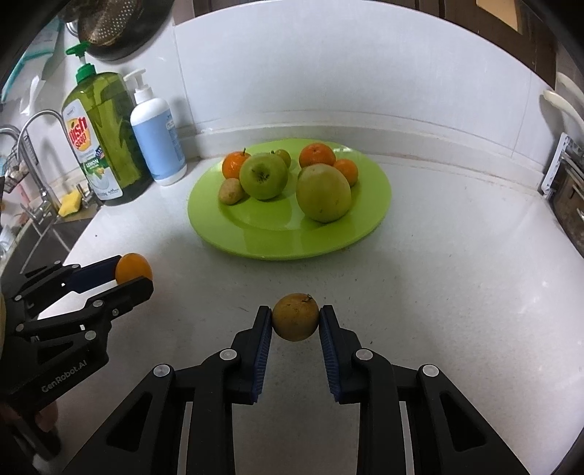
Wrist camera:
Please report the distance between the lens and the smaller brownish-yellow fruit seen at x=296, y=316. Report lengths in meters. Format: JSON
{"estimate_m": 0.110}
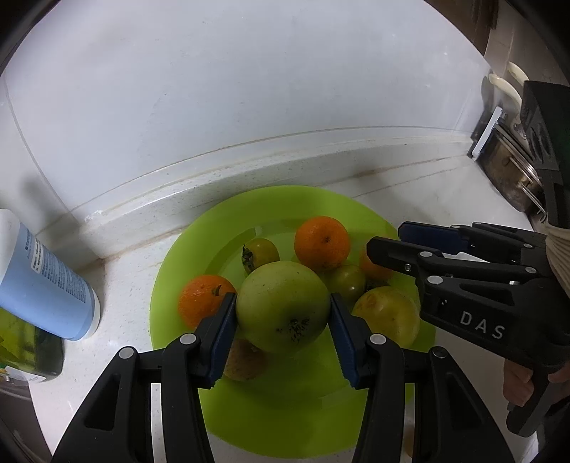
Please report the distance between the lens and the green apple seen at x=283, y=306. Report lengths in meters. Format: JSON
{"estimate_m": 0.091}
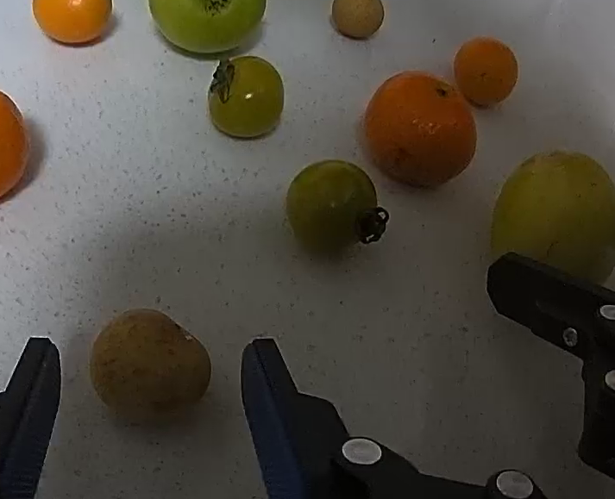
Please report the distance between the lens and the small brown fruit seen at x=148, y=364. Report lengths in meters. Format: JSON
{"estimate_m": 0.114}
